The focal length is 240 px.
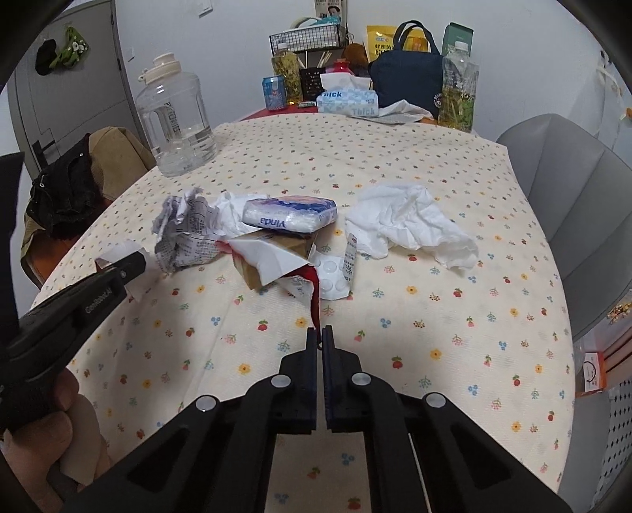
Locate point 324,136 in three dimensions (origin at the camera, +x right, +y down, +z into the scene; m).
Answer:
(0.015, -0.236, 0.382)

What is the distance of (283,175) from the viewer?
29.1 cm

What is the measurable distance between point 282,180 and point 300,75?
0.65 m

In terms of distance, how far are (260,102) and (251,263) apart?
1101 millimetres

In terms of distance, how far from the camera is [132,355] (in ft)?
0.47

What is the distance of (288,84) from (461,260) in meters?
0.76

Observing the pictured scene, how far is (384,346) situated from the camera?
139 mm

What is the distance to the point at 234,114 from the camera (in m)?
0.97

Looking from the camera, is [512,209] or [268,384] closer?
[268,384]

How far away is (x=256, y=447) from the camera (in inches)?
1.91

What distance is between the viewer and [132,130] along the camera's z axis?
3.770 ft

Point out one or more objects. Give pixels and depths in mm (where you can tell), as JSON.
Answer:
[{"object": "crumpled printed sheet", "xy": [186, 233], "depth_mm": 171}, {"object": "red-and-white wrapper", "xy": [277, 261], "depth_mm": 130}, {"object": "blister pack", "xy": [336, 276], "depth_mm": 165}, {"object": "Vinda tissue pack", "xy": [288, 213], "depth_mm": 154}, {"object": "small cardboard box", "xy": [253, 276]}, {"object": "grey chair", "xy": [573, 197]}]

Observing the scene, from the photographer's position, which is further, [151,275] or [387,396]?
[151,275]

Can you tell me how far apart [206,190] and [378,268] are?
24.6 centimetres

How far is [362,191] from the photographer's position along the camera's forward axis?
0.823ft

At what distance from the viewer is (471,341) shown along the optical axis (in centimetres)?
13.2

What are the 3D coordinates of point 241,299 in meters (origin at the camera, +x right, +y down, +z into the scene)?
(-0.055, 0.021, 0.171)

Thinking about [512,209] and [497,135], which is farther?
[497,135]
